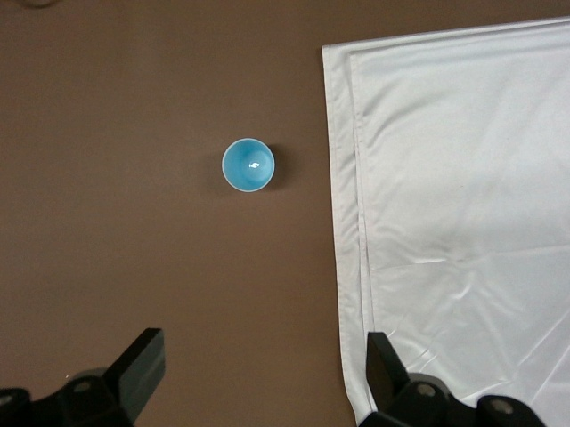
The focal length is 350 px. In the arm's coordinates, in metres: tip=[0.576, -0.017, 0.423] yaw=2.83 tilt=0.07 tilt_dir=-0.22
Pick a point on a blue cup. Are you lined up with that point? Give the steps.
Blue cup: pixel (248, 162)
Going straight down, the gripper lands at: (298, 230)
Offset right in the image: about -0.082 m
Offset up in the image: about 0.115 m
Image right, in the arm's axes = (cos(yaw), sin(yaw)) = (cos(2.83), sin(2.83)) = (-0.952, 0.307)
Image up, in the arm's axes = (-sin(yaw), cos(yaw)) = (-0.307, -0.952)
Move = offset right * image right + offset up * image up = -0.082 * (-0.952, 0.307) + 0.115 * (-0.307, -0.952) = (0.043, -0.135) m
Goal = tip + move = (0.576, -0.017) + (0.043, -0.135) = (0.619, -0.152) m
Length of the move = sqrt(0.043^2 + (-0.135)^2) = 0.142 m
Lined up (within 0.02 m)? 0.142 >= 0.02, so no
